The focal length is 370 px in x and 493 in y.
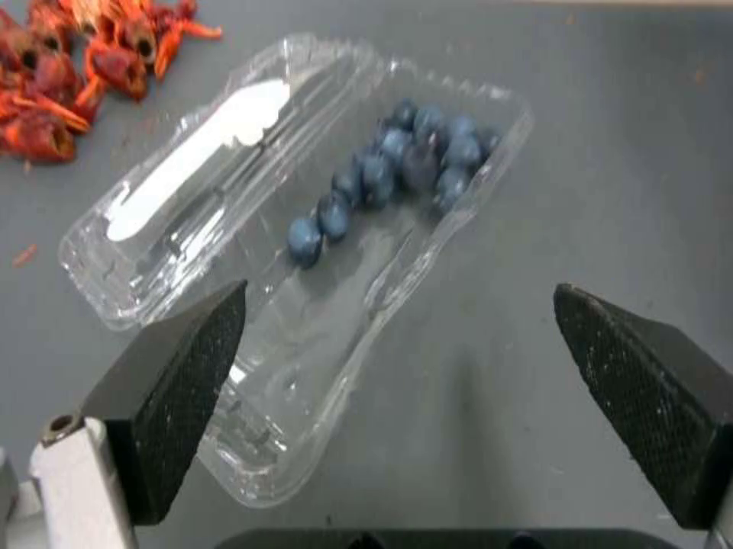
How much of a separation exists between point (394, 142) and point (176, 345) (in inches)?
6.27

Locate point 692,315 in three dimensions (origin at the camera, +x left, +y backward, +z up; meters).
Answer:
(-0.153, -0.173, -0.013)

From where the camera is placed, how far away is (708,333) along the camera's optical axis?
0.169m

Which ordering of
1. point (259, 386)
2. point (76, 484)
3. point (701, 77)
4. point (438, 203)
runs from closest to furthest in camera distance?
point (76, 484), point (259, 386), point (438, 203), point (701, 77)

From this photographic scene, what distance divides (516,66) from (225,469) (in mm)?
289

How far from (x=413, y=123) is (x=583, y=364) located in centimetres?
15.8

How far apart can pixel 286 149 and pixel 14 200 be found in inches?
7.77

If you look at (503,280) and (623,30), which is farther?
(623,30)

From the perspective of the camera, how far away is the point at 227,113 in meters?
0.233

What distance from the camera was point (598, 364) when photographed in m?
0.098

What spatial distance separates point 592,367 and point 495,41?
274 mm

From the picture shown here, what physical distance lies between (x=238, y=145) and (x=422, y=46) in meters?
0.183

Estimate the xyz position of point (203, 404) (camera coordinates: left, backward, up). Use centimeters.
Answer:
(4.0, -9.0, -2.3)

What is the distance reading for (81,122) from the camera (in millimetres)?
278

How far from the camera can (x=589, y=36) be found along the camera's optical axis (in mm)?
306

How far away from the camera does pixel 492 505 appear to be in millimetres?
141

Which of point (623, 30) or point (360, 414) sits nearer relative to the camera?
point (360, 414)

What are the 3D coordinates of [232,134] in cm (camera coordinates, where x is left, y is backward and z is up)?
(8.1, -22.0, 6.4)

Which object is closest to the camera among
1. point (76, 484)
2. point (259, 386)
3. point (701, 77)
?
point (76, 484)

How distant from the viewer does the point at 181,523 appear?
14.6cm

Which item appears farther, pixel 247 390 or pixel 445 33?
pixel 445 33

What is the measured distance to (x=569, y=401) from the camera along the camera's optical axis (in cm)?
15.8

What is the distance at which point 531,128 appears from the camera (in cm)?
25.0
